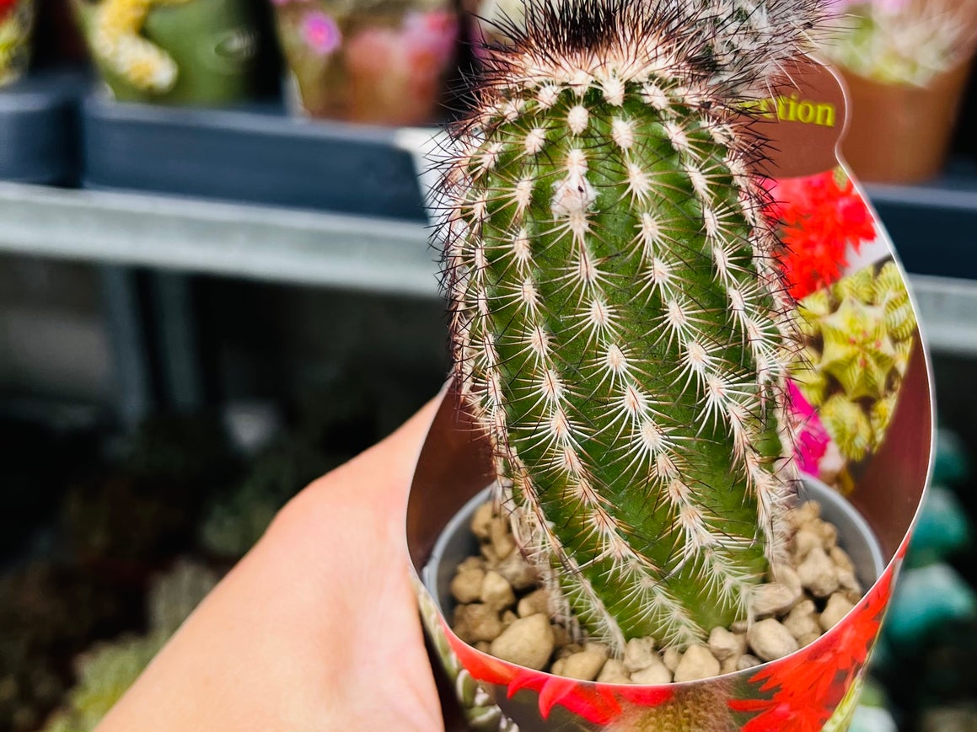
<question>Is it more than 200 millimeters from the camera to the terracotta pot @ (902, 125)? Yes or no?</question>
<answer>Yes.</answer>
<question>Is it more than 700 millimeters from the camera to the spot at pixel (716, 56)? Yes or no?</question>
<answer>No.</answer>
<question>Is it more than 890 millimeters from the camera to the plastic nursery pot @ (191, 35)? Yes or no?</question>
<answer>No.</answer>
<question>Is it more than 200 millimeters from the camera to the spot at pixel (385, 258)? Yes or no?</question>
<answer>Yes.</answer>
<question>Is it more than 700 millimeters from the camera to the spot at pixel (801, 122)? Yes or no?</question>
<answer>No.</answer>
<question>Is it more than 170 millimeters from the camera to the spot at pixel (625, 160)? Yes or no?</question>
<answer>Yes.</answer>
